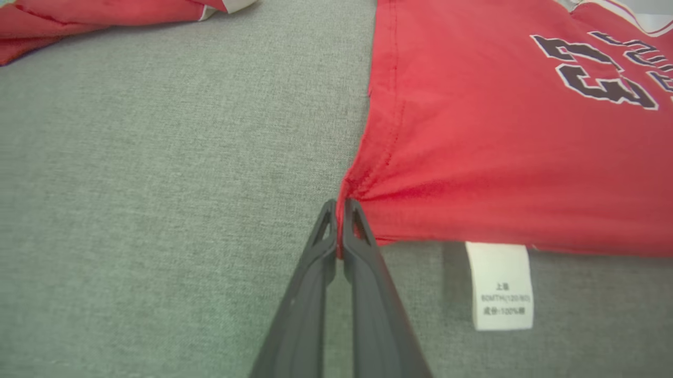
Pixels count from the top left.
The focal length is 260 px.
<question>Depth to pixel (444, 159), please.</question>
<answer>approx. 5.4 in</answer>
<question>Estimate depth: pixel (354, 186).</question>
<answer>approx. 4.9 in</answer>
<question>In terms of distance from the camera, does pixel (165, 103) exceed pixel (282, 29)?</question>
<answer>no</answer>
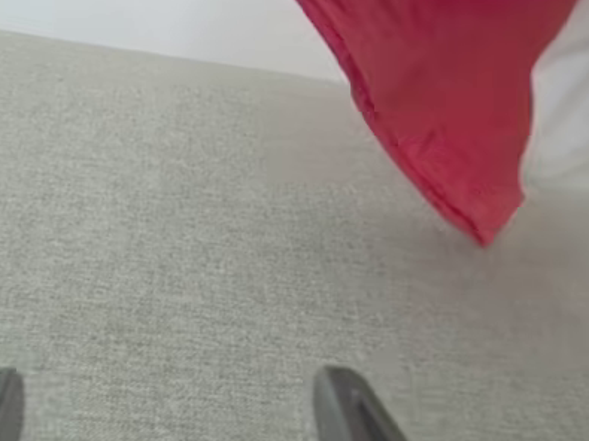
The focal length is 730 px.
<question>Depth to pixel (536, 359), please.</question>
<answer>approx. 9.2 in</answer>
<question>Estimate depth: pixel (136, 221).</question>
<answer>approx. 9.7 in</answer>
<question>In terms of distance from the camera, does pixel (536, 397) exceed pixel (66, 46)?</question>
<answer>no</answer>
